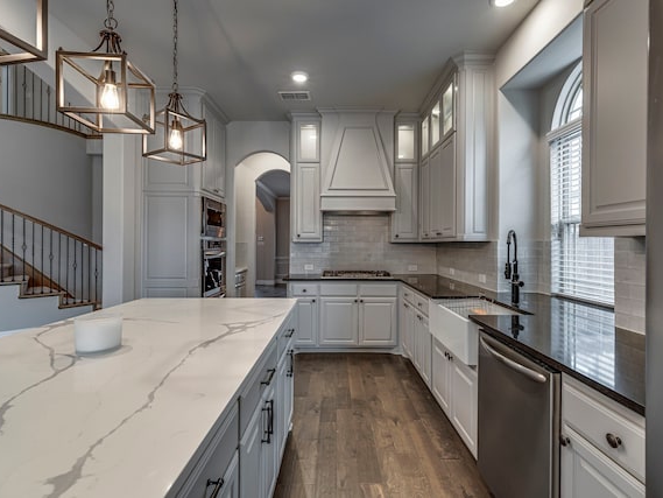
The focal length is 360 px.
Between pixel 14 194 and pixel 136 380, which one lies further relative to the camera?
pixel 14 194

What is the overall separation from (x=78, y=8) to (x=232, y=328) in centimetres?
262

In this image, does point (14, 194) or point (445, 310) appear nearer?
point (445, 310)

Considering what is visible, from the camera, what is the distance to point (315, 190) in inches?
177

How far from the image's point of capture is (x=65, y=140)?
214 inches

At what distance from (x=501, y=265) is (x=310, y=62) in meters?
2.41

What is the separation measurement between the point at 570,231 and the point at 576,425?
1.74 m

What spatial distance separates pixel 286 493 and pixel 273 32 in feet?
10.1

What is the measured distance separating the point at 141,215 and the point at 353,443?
3.14 meters

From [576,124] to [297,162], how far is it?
2962mm

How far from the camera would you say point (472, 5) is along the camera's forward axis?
7.90ft

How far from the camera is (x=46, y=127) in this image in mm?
5260

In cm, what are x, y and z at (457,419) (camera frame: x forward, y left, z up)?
(229, -81, -109)

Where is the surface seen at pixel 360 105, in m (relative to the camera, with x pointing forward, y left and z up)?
(4.24, -0.35, 1.69)

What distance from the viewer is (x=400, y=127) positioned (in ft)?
14.8

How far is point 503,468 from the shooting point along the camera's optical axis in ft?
5.24

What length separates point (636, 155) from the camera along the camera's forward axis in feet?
4.38

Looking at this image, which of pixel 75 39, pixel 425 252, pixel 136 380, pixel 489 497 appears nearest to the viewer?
pixel 136 380

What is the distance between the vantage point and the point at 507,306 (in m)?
2.31

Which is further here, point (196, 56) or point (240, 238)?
point (240, 238)

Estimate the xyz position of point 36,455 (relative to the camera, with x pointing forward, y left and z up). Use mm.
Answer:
(656, 528, -370)

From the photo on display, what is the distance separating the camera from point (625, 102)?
1.39 m

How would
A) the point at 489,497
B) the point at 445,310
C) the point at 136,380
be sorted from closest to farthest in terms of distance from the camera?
1. the point at 136,380
2. the point at 489,497
3. the point at 445,310
